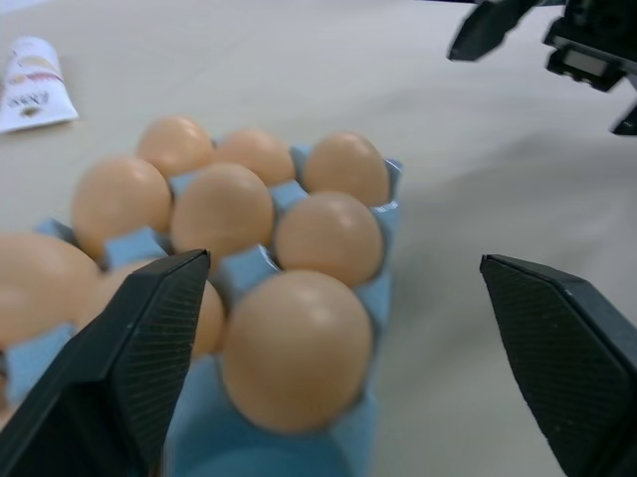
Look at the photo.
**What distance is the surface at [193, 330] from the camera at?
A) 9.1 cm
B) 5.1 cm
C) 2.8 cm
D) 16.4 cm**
A)

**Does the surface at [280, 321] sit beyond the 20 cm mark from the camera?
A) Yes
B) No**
B)

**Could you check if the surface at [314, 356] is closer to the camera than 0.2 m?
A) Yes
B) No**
A)

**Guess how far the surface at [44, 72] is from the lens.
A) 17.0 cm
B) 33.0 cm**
B)

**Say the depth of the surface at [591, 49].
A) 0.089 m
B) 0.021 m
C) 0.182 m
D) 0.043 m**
C)

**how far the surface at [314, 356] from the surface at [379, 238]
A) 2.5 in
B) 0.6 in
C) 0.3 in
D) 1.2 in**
A)

